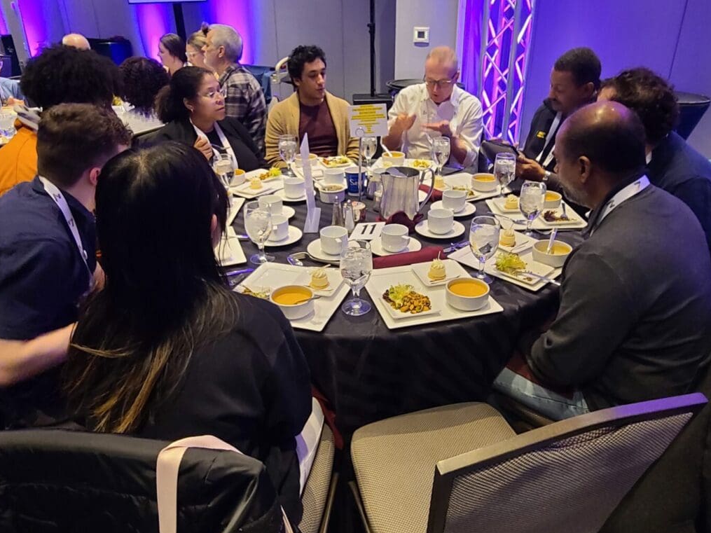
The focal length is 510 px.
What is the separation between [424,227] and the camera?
2.07 metres

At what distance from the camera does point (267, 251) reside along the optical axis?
6.36ft

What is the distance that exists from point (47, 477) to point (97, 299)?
41cm

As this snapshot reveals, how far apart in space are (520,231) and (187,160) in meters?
1.48

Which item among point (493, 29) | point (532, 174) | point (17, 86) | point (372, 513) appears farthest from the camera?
point (17, 86)

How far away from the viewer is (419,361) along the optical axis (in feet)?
5.01

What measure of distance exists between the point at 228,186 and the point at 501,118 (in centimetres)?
368

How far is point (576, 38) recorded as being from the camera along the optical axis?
4.95m

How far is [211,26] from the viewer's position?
4.22m

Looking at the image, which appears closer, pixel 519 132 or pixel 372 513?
pixel 372 513

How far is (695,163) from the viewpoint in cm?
189

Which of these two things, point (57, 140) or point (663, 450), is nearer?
point (663, 450)

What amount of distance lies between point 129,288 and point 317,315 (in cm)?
63

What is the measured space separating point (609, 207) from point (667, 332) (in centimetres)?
40

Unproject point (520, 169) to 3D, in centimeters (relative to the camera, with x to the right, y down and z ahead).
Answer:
(87, -52, 266)

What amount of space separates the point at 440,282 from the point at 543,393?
0.46 m

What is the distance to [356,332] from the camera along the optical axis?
1.47 meters

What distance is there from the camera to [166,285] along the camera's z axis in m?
1.00

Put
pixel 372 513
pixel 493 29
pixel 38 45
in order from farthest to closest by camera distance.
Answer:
1. pixel 38 45
2. pixel 493 29
3. pixel 372 513

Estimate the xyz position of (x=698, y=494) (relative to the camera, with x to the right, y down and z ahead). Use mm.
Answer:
(836, 553, 1237)

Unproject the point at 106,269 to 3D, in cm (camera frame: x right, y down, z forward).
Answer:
(-49, 0, 101)

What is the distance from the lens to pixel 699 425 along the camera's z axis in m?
1.18

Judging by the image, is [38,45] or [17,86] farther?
[38,45]
